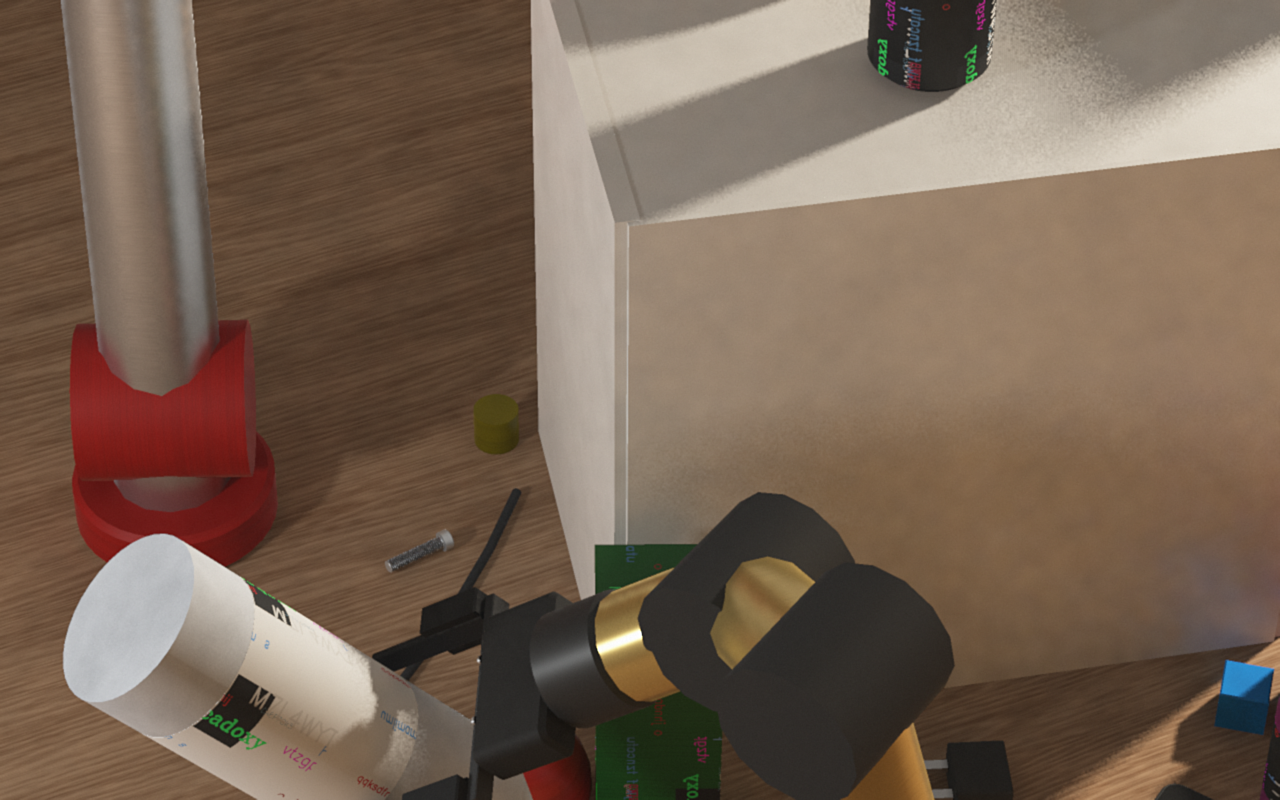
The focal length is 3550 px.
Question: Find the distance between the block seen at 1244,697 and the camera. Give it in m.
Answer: 2.05

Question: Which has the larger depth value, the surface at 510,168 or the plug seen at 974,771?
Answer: surface at 510,168

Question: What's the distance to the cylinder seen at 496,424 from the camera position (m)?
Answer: 2.22

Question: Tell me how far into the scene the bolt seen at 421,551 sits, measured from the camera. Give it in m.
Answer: 2.16

